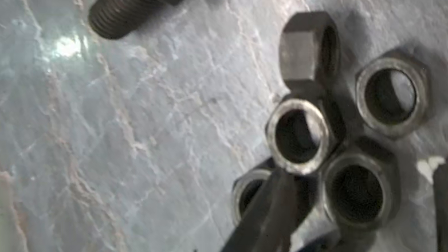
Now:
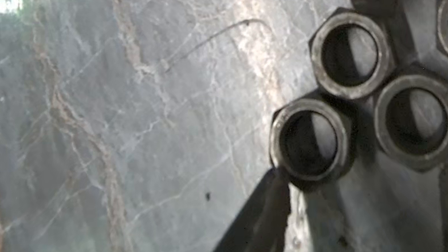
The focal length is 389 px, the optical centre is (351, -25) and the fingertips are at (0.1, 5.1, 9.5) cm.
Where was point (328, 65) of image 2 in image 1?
[283, 144]
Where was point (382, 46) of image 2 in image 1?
[323, 125]
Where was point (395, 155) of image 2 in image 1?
[342, 223]
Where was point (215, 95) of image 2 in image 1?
[194, 165]
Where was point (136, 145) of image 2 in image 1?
[137, 211]
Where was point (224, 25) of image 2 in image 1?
[197, 104]
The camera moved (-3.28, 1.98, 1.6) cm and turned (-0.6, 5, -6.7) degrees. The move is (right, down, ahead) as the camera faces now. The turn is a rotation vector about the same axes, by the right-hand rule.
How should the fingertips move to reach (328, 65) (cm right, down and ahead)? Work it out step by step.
Same point in image 1: (283, 144)
Lens distortion: small
Without the rotation = (283, 144) rotated by (0.6, -5, 6.7) degrees = (228, 132)
Parallax in x = 228 − 328 = -100 px
Pixels from centre = 228 − 351 = -123 px
Depth = (focal length × move right − pixels from centre × move ahead) / parallax = (389 × (-3.28) − (-123) × 1.6) / (-100) = (-1275.92 − (-196.8)) / (-100) = -1079.12 / (-100) = 10.8 cm
Right of the camera ≈ -0.6 cm
Down from the camera ≈ 2.3 cm
From the fingertips = (right, down, depth) − fingertips = (-0.6, 2.3, 10.8) − (0.1, 5.1, 9.5) = (-0.7, -2.8, 1.3) cm
Is that point where the fingertips would close? no
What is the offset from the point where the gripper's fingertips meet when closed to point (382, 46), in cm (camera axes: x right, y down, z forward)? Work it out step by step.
Same point in image 1: (323, 125)
Lens distortion: small
Without the rotation = (323, 125) rotated by (0.6, -5, 6.7) degrees = (272, 116)
Parallax in x = 272 − 382 = -110 px
Pixels from centre = 272 − 351 = -79 px
Depth = (focal length × move right − pixels from centre × move ahead) / parallax = (389 × (-3.28) − (-79) × 1.6) / (-110) = (-1275.92 − (-126.4)) / (-110) = -1149.52 / (-110) = 10.5 cm
Right of the camera = (x − centre x) × depth / focal length = (382 − 351) × 10.5 / 389 = 0.8 cm
Down from the camera = (y − centre y) × depth / focal length = (46 − (-25)) × 10.5 / 389 = 1.9 cm
From the fingertips = (right, down, depth) − fingertips = (0.8, 1.9, 10.5) − (0.1, 5.1, 9.5) = (0.7, -3.2, 1.0) cm
Is that point where the fingertips would close? no
